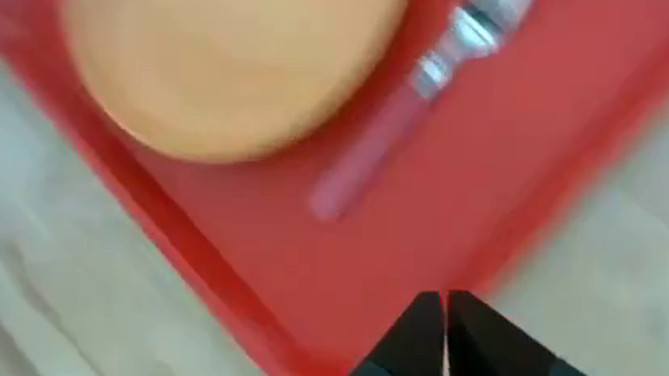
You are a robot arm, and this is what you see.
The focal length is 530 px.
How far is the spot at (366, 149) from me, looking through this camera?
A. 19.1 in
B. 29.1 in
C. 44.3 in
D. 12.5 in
D
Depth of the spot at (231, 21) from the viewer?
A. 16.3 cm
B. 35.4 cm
B
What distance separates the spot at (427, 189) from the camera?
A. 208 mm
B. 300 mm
B
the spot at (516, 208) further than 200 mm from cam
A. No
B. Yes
B
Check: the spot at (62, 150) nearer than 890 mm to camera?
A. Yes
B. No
A
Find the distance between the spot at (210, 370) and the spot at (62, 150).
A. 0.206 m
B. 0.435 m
A
